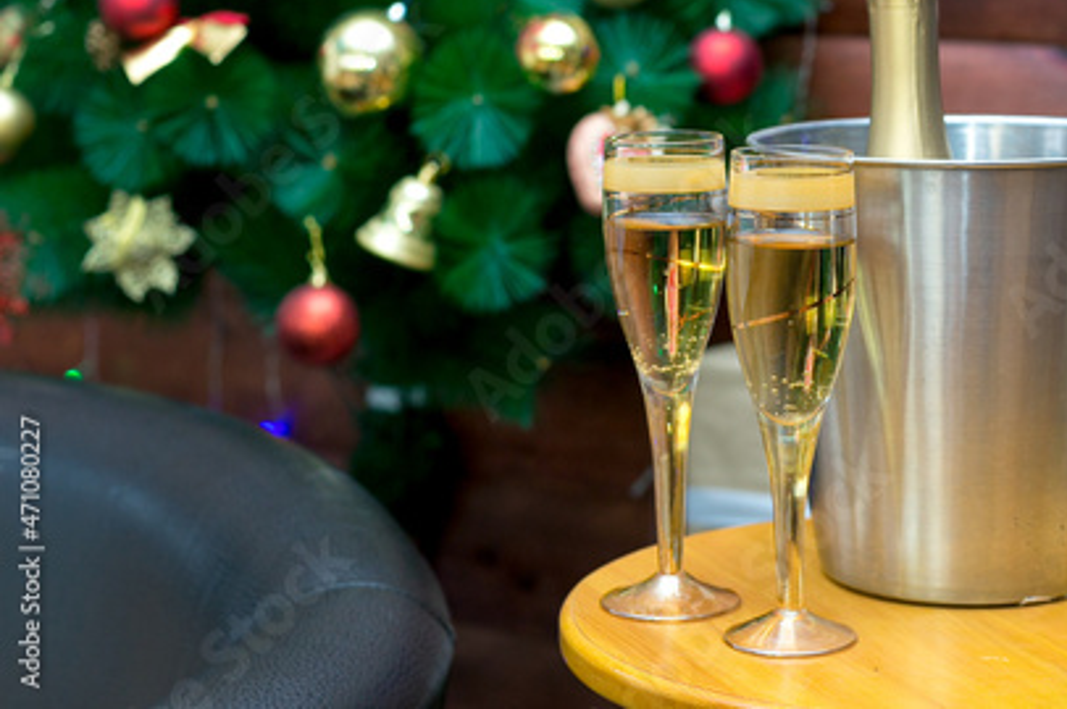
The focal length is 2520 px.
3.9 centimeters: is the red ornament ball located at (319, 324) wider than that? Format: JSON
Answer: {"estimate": true}
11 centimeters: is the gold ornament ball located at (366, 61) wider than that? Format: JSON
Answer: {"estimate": false}
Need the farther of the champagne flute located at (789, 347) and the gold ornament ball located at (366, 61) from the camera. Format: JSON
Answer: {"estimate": "gold ornament ball"}
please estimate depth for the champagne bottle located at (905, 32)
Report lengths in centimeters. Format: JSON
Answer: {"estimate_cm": 113.8}
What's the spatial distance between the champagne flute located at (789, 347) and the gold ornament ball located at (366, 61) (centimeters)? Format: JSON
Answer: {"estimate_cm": 66.5}
